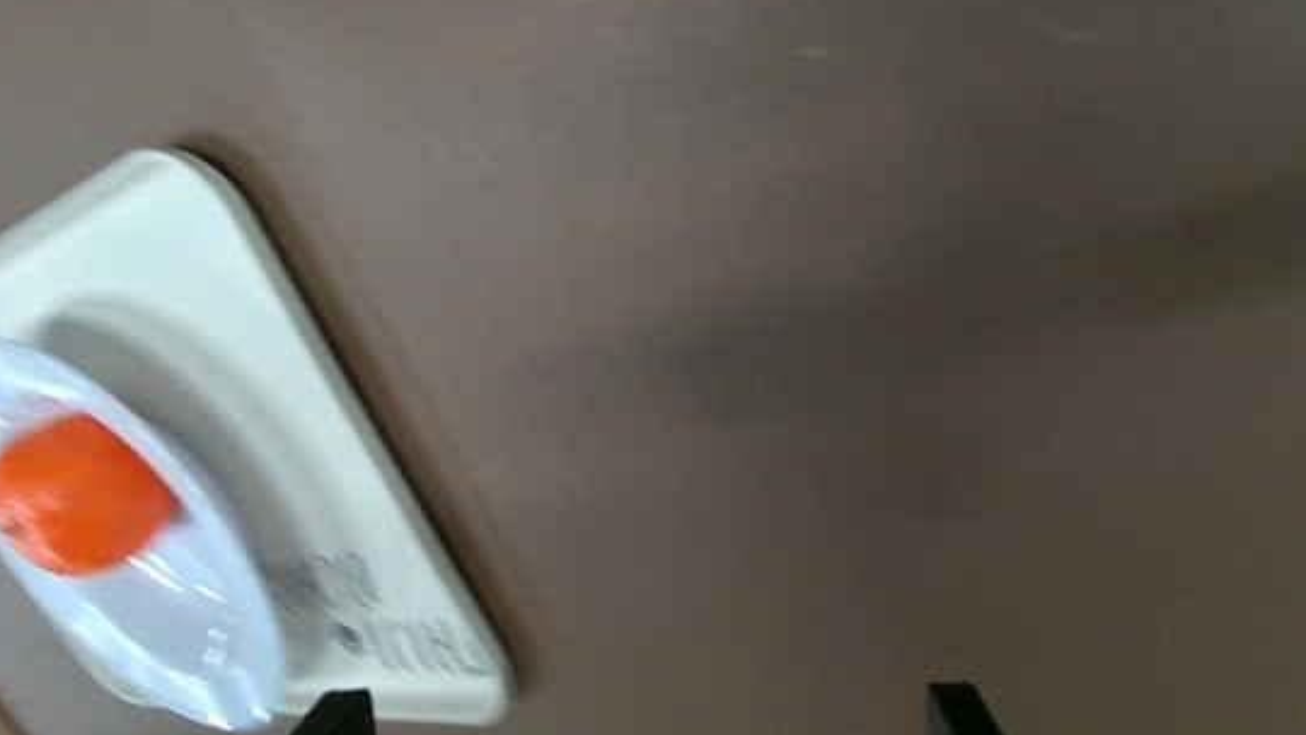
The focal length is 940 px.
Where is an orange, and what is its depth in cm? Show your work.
Location: (68, 489)
Opposite edges: (15, 439), (130, 554)
Size in the image = √((130 - 15)² + (554 - 439)²) = 163 px
True size ≈ 7.0 cm
Distance = focal length · true size / size in the image = 940 · 7.0 / 163 = 40.4 cm
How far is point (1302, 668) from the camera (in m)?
0.239
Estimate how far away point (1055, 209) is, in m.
0.215
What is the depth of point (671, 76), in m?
0.243
